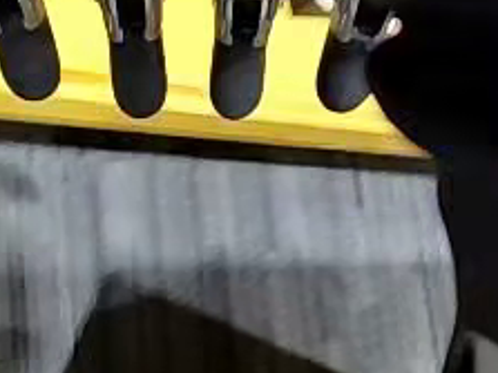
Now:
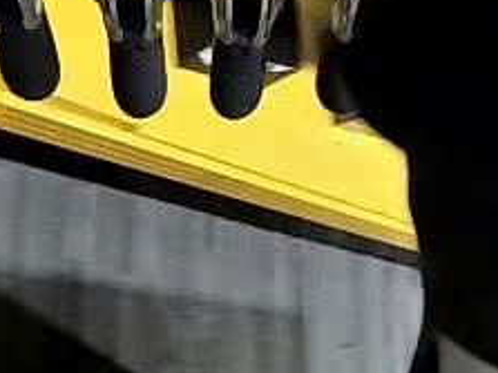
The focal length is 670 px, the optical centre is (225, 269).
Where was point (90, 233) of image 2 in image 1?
[229, 214]
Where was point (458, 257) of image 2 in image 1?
on the gripper
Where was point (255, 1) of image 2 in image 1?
on the gripper
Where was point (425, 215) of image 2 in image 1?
on the gripper
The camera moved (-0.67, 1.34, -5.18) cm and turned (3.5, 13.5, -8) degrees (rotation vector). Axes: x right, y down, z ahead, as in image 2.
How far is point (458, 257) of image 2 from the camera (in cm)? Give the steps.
In image 1: it moves with the camera, so can't triangulate
Depth by eye ≈ 6.1 cm
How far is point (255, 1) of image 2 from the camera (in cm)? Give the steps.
In image 1: it moves with the camera, so can't triangulate
Depth by eye ≈ 14.4 cm
